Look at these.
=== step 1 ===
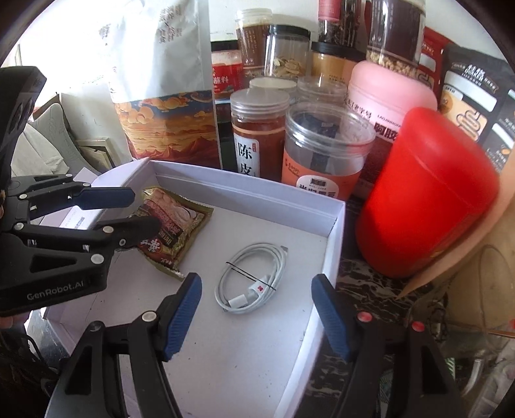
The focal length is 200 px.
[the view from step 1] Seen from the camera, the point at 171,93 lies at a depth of sixteen centimetres.
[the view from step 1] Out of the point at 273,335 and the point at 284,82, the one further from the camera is the point at 284,82.
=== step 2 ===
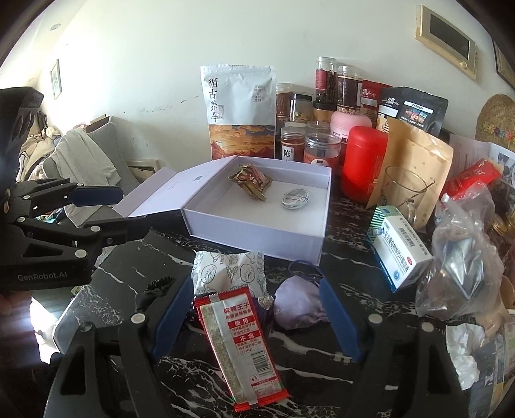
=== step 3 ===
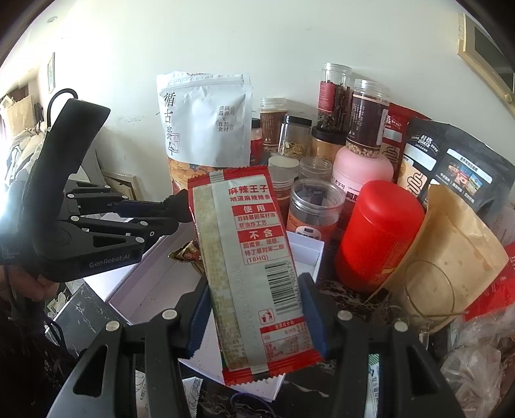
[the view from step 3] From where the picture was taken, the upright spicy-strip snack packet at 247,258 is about eleven centimetres away.
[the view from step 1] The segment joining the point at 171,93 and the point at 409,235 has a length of twenty-five centimetres.
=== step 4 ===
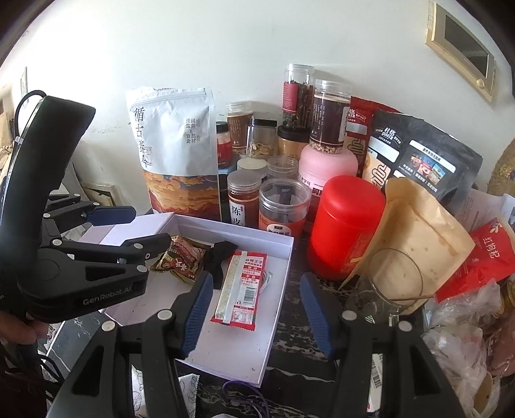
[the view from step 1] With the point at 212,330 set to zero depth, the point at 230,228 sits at seven centimetres.
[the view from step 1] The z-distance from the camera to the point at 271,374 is twelve centimetres.
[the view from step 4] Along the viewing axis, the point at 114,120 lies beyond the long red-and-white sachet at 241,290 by twenty-seven centimetres.
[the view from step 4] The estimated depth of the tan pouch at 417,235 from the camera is twenty centimetres.
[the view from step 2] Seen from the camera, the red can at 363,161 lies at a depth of thirty-five centimetres.
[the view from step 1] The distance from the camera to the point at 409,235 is thirteen centimetres.
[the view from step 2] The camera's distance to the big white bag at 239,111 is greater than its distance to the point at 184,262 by thirteen centimetres.
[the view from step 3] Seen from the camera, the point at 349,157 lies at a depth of twenty-nine centimetres.
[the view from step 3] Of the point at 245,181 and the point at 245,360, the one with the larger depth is the point at 245,181.
